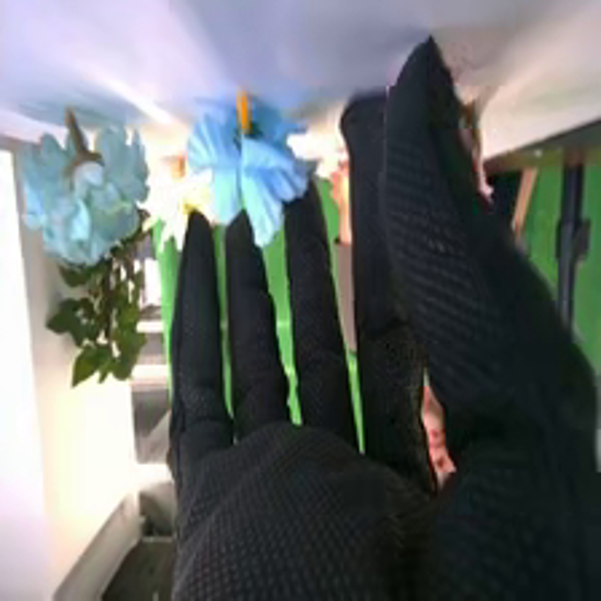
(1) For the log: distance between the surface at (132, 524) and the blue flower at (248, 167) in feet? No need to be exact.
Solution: 14
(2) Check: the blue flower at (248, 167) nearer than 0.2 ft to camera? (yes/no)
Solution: No
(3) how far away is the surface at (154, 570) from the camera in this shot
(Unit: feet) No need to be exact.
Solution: 10
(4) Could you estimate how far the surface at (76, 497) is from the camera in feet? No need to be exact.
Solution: 8
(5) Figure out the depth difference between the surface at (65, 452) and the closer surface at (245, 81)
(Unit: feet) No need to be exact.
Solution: 8
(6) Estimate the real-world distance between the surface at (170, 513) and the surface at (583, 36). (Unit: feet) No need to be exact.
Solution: 15
